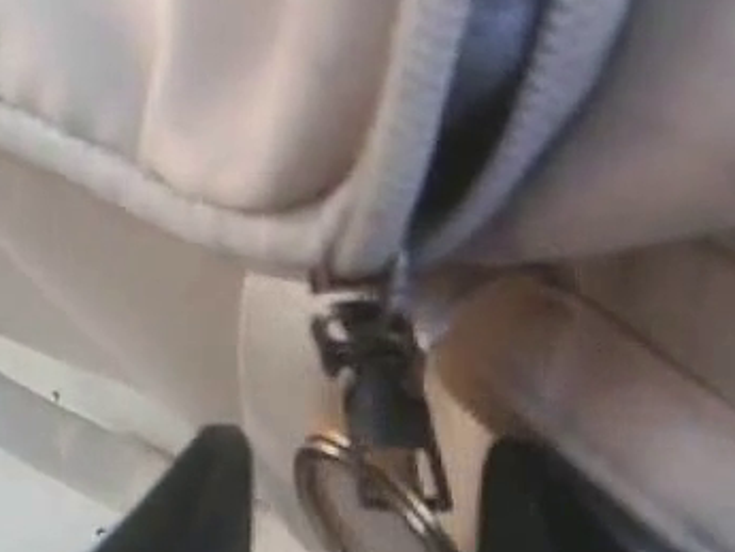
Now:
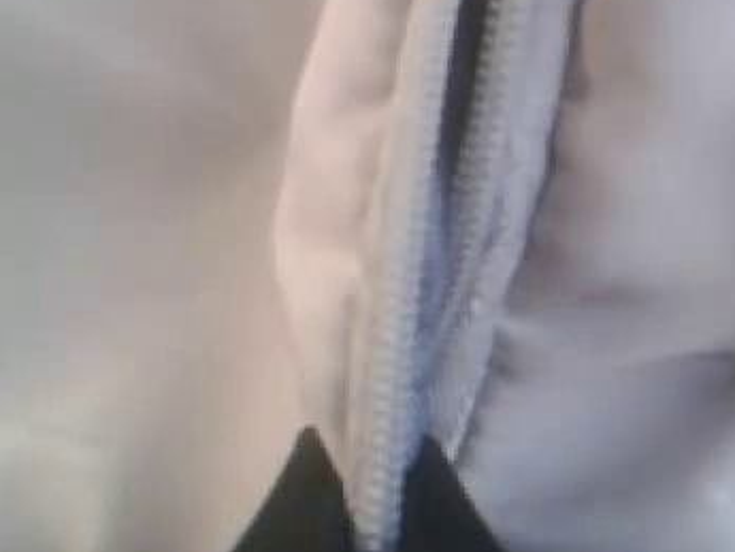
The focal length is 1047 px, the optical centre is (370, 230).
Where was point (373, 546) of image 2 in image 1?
moved
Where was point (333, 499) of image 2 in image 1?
on the gripper
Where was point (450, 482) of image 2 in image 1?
on the gripper
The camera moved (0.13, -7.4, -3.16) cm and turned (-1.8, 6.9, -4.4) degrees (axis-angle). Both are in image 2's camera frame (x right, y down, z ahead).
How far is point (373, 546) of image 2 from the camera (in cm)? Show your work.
In image 1: it moved, so can't triangulate
Depth ≈ 9.7 cm
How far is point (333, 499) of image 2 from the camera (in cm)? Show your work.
In image 1: it moves with the camera, so can't triangulate
Depth ≈ 9.8 cm
